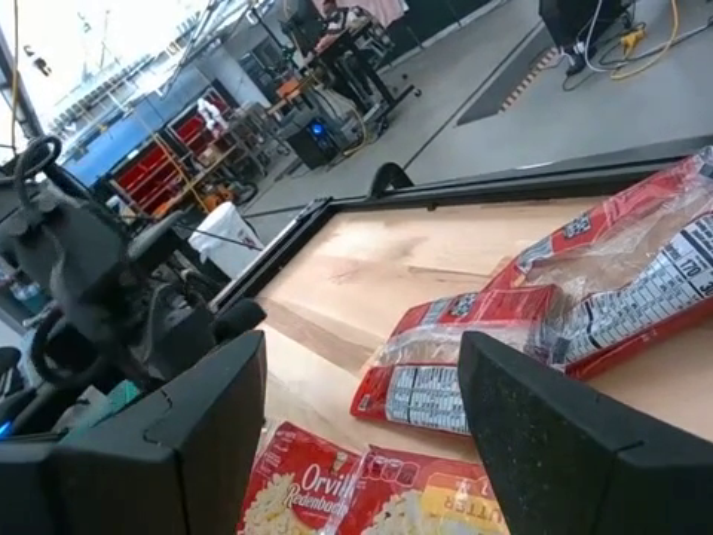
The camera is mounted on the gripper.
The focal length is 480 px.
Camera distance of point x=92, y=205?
The camera is 0.343 m from point x=92, y=205.
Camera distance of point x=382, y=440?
The camera is 0.331 m from point x=382, y=440.
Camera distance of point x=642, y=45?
The camera is 2.748 m from point x=642, y=45.
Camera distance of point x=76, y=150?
The camera is 4.415 m from point x=76, y=150.
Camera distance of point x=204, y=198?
The camera is 4.936 m from point x=204, y=198.
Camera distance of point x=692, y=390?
The camera is 0.235 m from point x=692, y=390.
